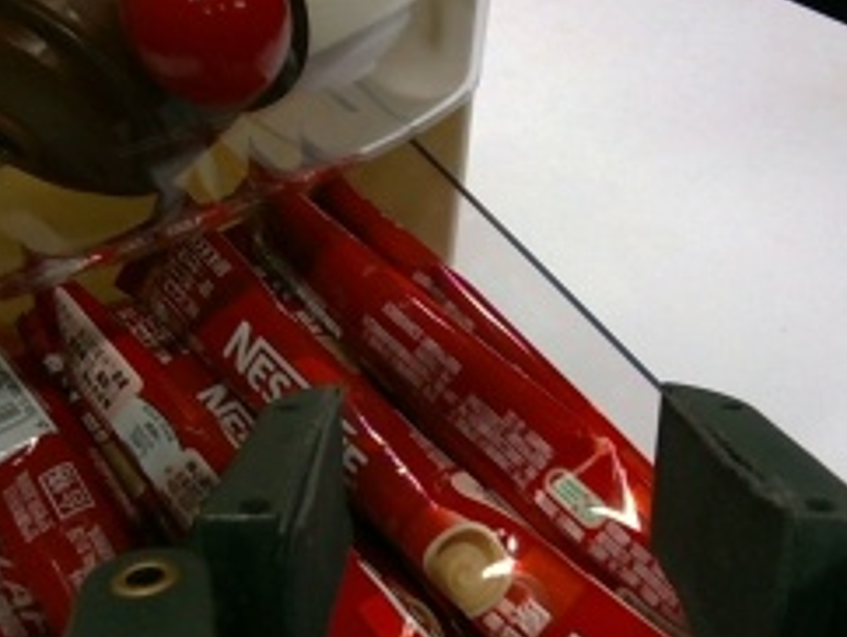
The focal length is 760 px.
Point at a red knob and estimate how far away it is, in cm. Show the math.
Pixel: (208, 15)
Edge pixels: (131, 40), (288, 40)
Apparent size = 288 - 131 = 157 px
Actual size: about 1.6 cm
Depth = focal length * actual size / apparent size = 760 * 1.6 / 157 = 7.7 cm
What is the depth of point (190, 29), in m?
0.08
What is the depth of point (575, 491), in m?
0.14
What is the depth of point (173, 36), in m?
0.08
